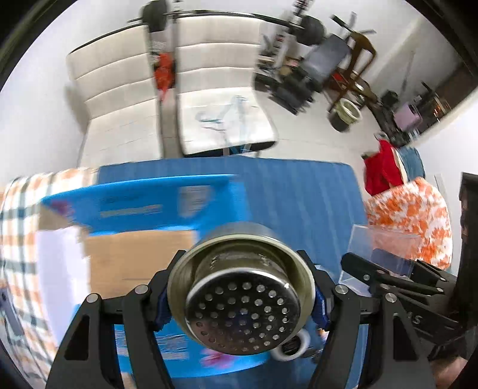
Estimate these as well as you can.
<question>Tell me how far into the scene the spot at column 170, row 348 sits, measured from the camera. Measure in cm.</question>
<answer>Close to 22.3 cm.</answer>
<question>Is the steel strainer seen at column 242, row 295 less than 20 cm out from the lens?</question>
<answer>yes</answer>
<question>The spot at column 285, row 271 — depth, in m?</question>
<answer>The depth is 0.093 m.</answer>
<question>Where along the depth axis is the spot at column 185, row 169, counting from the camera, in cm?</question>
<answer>Somewhere near 34.8 cm.</answer>
